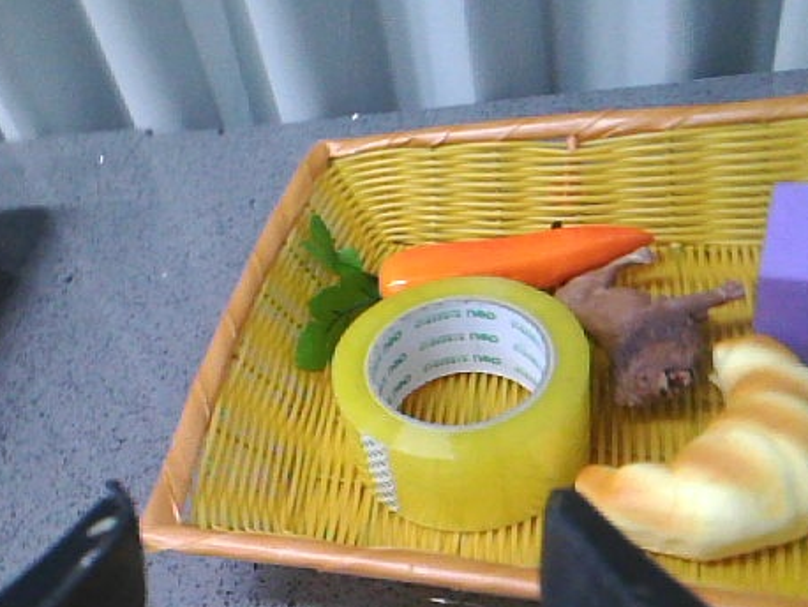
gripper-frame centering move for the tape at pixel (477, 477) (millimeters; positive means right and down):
58, 106
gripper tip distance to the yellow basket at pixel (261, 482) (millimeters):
268
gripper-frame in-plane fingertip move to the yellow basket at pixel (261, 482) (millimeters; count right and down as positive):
-29, 130
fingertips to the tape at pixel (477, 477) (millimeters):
230
